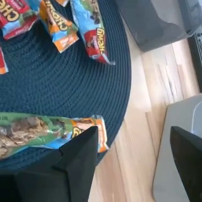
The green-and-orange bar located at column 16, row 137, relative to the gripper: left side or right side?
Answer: left
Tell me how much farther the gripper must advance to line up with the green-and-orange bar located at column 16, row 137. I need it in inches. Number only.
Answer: 1.0
